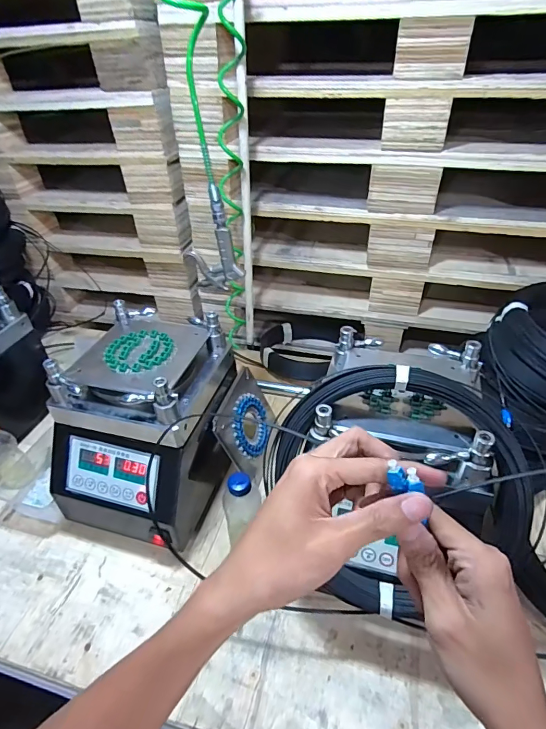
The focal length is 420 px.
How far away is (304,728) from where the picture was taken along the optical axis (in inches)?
19.73

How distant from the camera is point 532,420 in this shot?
28.28 inches

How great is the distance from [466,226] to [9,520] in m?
1.08

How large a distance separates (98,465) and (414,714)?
52.9cm

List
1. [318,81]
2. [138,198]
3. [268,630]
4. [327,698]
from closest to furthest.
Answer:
[327,698]
[268,630]
[318,81]
[138,198]

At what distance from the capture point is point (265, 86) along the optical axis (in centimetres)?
85.6

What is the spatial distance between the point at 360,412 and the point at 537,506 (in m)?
0.43

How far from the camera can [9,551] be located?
2.287ft

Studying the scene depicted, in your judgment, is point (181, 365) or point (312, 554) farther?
point (181, 365)

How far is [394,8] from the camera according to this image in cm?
73.1

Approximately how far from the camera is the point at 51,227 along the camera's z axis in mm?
1324

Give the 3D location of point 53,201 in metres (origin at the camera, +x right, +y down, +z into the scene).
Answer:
(-0.614, -0.457, 1.169)

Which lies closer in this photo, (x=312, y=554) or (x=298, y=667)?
(x=312, y=554)

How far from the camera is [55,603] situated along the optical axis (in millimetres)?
630

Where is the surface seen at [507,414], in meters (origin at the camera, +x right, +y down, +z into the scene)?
(0.412, 0.088, 0.735)

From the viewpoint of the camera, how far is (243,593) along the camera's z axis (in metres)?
0.25

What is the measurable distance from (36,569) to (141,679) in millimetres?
527

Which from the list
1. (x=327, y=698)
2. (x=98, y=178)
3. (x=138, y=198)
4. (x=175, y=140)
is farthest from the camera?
(x=98, y=178)

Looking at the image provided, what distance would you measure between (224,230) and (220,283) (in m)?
0.10

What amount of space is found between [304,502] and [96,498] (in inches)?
19.38

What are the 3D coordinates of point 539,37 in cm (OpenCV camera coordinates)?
(82.2, -100.6, 128.8)

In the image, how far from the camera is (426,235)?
92.8 cm

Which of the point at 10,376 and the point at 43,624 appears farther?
the point at 10,376
